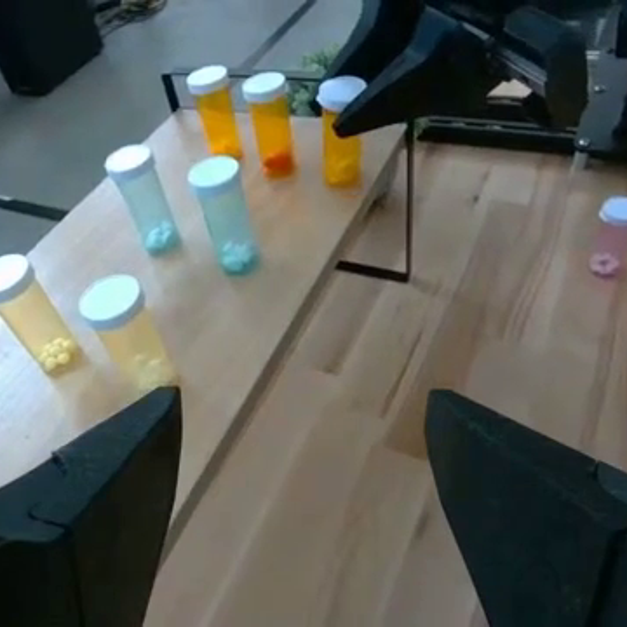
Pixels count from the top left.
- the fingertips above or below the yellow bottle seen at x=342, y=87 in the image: Below
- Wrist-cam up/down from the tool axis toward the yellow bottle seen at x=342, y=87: Up
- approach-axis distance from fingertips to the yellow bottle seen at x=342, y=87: 24.5 cm
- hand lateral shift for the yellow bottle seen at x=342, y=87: Right: 3.3 cm
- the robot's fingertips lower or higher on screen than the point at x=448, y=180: Lower
